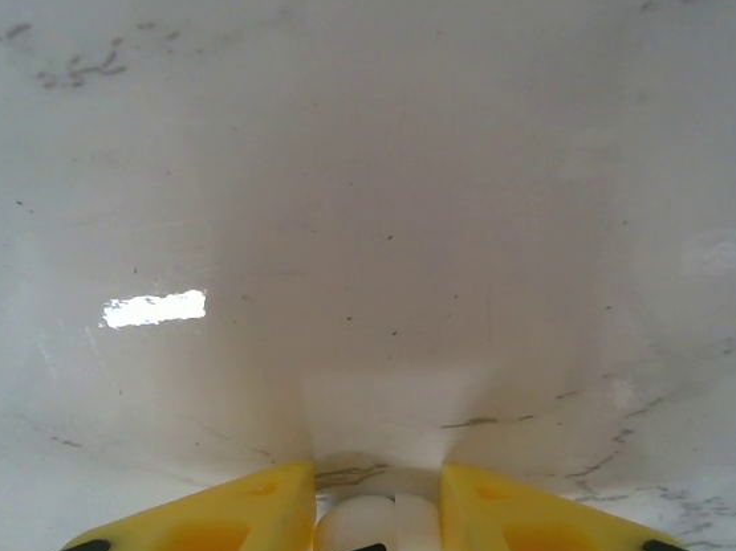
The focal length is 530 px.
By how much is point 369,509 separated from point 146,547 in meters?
0.037

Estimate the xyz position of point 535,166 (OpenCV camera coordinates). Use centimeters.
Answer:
(1.9, -1.3, 6.0)

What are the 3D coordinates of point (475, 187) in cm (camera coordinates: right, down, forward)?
(1.3, -1.0, 6.2)

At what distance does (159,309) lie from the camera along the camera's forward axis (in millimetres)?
75

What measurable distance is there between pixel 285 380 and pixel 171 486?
0.036 m

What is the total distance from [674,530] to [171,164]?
0.343 ft

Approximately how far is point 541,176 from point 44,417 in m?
0.088

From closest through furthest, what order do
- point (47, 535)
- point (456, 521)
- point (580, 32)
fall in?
point (580, 32), point (456, 521), point (47, 535)

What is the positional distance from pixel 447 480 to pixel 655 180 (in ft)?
0.176

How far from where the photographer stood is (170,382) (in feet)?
0.269

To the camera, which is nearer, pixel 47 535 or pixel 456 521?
pixel 456 521

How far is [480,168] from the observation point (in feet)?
0.200

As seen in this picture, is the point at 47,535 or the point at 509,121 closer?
the point at 509,121

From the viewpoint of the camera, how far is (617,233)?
0.064m

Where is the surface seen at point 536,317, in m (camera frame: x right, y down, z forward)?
(0.023, 0.006, 0.071)

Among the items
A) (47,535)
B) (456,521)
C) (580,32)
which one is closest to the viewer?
(580,32)

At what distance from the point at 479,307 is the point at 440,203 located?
0.016 m

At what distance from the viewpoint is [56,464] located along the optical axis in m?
0.094

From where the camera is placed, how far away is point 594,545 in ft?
0.208

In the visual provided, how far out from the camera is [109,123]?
6.1 centimetres

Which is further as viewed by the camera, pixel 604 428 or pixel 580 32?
pixel 604 428

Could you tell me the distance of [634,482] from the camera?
8.7 centimetres

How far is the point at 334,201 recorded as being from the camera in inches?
2.53
